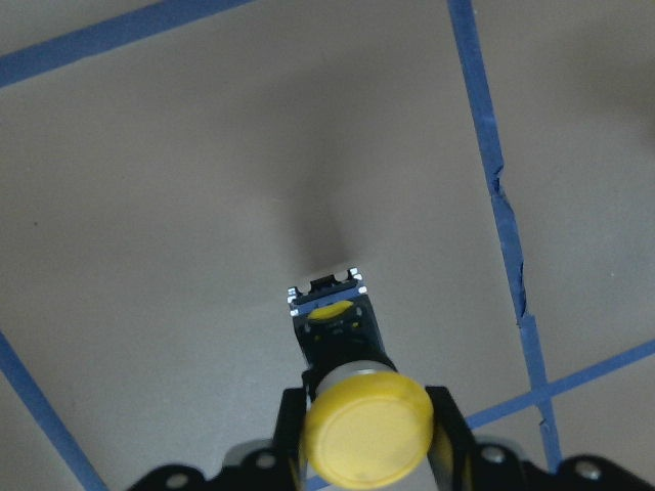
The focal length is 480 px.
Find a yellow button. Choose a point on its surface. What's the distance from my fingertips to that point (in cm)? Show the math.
Where the fingertips would meet: at (364, 416), depth ≈ 16.0 cm
Yellow button: at (366, 435), depth ≈ 13.7 cm
Forward = object depth − fingertip depth = 13.7 − 16.0 = -2.3 cm
Right of the fingertips ≈ -0.1 cm
Down from the fingertips ≈ -0.3 cm
Straight-line distance = √(forward² + right² + down²) = √((-2.3)² + (-0.1)² + (-0.3)²) = 2.3 cm
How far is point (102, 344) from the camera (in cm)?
22.0
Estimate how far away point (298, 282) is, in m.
0.23
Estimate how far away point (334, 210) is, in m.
0.22
